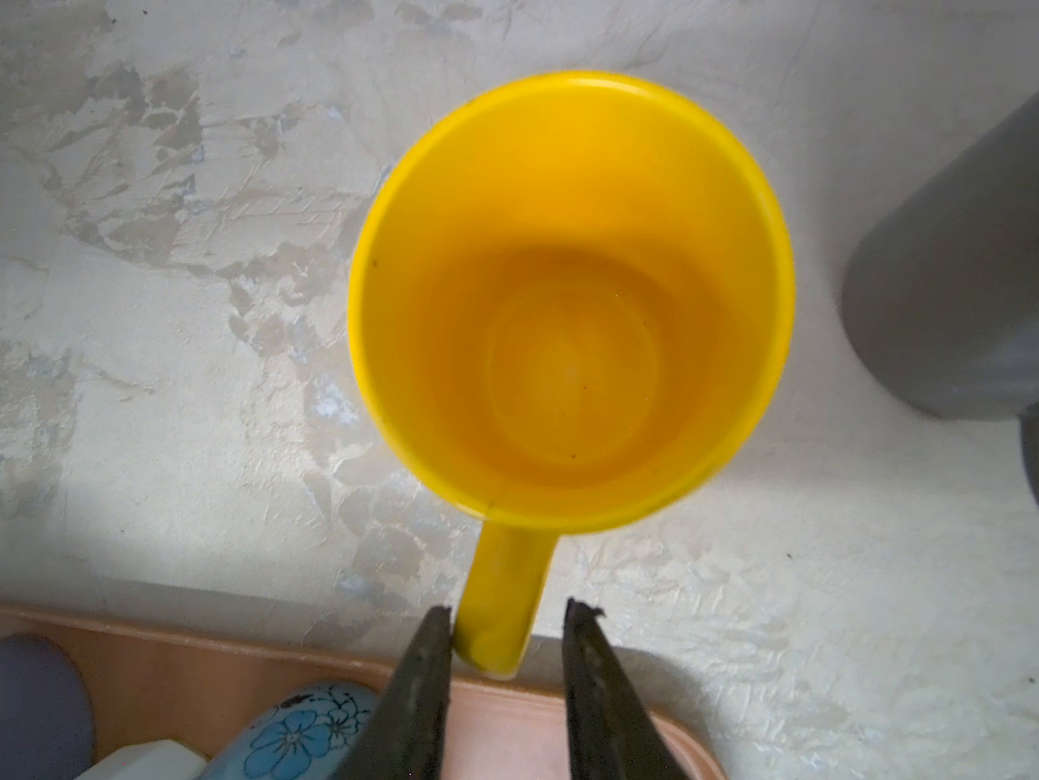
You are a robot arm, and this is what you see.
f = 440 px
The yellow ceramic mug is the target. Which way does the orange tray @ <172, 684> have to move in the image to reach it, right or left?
Right.
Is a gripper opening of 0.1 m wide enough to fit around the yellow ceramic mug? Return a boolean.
True
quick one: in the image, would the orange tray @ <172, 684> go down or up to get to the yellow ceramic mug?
Up.
